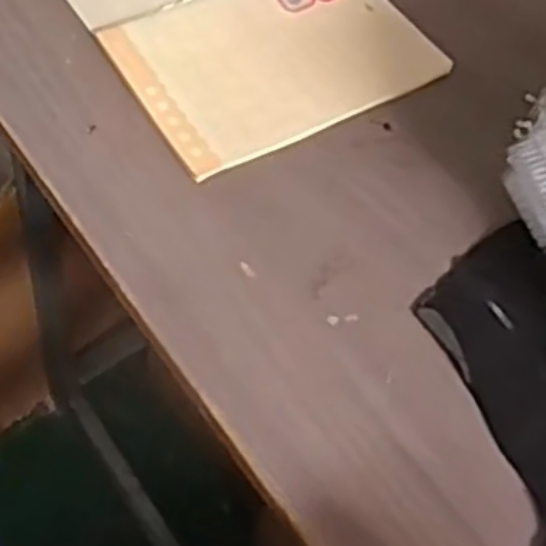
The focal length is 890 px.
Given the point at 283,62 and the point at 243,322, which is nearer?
the point at 243,322

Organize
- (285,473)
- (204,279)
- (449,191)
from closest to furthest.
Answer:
(285,473) < (204,279) < (449,191)

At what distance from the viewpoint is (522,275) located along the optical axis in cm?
48.9

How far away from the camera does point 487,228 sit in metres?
0.501

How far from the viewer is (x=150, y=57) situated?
532 mm

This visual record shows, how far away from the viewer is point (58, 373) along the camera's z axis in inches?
41.18

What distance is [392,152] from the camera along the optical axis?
0.523m

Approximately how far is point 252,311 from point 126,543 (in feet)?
2.010

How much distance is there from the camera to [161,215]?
1.577 feet

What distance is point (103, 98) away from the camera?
0.514 m

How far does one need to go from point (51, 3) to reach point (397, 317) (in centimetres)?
29.1

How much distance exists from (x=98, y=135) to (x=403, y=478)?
245 mm

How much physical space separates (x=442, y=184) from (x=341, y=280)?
89mm

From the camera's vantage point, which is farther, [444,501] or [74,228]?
[74,228]

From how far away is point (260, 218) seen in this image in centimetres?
48.8

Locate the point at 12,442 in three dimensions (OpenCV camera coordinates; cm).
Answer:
(-31.5, 20.2, 108.1)

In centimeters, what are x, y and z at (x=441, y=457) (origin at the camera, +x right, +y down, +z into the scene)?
(7.7, 8.3, 43.4)

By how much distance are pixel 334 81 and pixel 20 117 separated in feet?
0.621

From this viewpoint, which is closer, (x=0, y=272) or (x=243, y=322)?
(x=243, y=322)

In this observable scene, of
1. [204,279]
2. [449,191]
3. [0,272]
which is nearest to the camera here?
[204,279]

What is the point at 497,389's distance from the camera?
45.3cm

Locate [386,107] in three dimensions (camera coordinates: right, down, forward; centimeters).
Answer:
(6.8, -10.0, 53.8)

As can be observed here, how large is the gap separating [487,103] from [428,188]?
0.235ft
